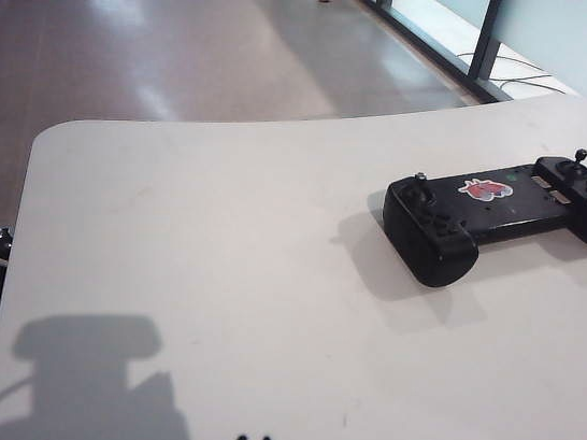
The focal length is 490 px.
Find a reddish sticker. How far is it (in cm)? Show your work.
Position in the image: (485, 190)
Opposite edges: (463, 186), (509, 195)
Size in the image = √((509 − 463)² + (195 − 186)²) = 47 px
Physical size ≈ 4.2 cm
Depth = focal length × physical size / size in the image = 490 × 4.2 / 47 = 43.8 cm
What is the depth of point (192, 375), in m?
0.32
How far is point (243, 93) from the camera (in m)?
2.18
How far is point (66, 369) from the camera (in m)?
0.32
